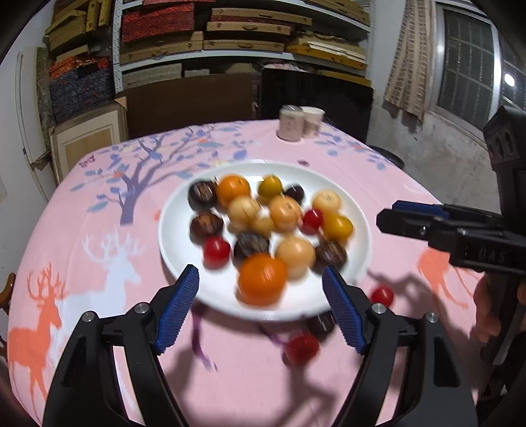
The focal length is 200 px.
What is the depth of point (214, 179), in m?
0.296
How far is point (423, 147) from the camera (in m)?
1.081
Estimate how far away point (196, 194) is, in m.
0.260
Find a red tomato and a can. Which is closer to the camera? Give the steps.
Red tomato: at (216, 249), depth ≈ 19.6 cm
Can: at (291, 114), depth ≈ 46.8 cm
Compare the depths: 19.6 < 46.8
Closer to the camera: red tomato
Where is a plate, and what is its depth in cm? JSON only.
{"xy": [304, 298], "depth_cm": 18.5}
